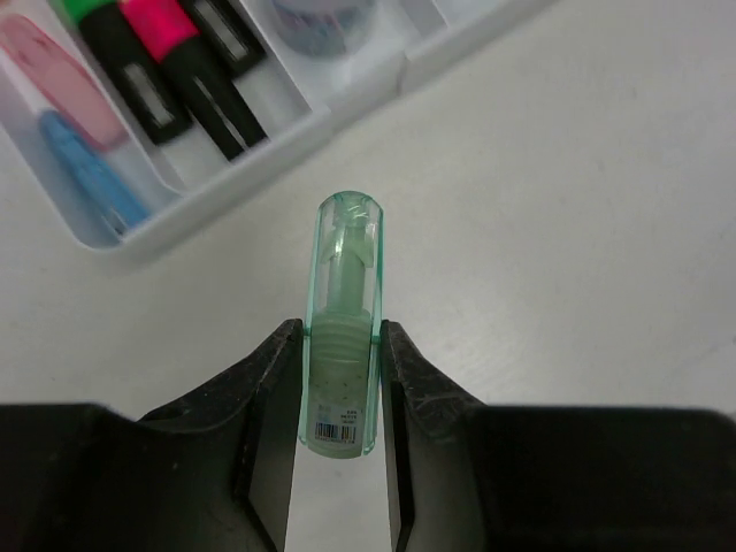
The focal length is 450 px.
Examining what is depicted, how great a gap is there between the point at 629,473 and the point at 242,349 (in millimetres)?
238

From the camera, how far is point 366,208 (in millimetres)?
141

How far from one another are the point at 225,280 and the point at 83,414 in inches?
8.60

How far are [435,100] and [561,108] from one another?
7.3cm

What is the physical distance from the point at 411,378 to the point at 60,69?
25.1 cm

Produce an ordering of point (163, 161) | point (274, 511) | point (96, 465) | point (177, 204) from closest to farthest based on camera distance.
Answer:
point (96, 465) → point (274, 511) → point (177, 204) → point (163, 161)

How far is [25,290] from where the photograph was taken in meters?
0.247

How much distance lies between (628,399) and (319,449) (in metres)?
0.207

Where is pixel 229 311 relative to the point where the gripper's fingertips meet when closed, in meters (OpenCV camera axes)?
(-0.067, 0.000, 0.101)

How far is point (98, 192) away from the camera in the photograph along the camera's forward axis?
0.753 feet

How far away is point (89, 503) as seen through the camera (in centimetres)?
3.9

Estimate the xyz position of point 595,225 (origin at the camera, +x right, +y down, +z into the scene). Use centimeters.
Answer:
(13.5, -3.1, 25.6)

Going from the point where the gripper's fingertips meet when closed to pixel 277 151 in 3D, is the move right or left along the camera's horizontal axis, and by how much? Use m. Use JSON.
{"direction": "left", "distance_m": 0.034}

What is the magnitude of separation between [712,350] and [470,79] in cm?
21.0

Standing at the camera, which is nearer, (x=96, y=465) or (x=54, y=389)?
(x=96, y=465)

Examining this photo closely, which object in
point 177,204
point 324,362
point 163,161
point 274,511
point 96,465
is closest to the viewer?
point 96,465

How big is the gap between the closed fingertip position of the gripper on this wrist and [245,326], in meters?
0.118

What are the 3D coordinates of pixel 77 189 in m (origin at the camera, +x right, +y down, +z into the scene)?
(-0.141, -0.046, 0.224)

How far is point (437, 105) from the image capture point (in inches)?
9.91

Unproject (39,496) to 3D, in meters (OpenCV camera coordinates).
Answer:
(-0.024, 0.016, 0.033)

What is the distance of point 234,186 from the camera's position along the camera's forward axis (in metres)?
0.234

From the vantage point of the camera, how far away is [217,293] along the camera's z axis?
0.821 ft

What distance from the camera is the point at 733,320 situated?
0.260 meters

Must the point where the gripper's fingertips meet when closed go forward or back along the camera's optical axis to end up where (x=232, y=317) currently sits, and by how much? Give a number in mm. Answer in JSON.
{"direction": "forward", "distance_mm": 102}

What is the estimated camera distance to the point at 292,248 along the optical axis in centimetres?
25.1

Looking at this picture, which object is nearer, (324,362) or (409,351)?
(409,351)
